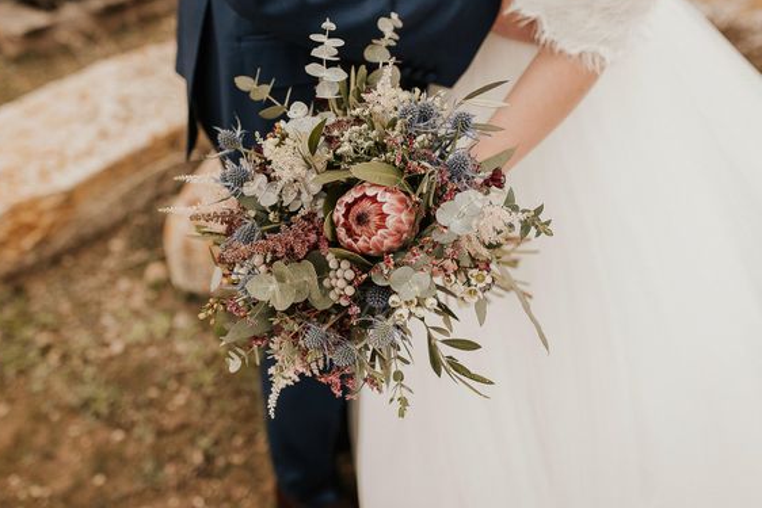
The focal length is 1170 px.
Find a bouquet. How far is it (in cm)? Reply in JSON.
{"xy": [358, 228], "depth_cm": 106.8}
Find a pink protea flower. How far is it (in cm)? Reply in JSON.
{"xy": [374, 218], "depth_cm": 106.0}
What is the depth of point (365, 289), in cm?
113.3
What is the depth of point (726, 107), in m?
1.46
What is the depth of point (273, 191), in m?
1.11
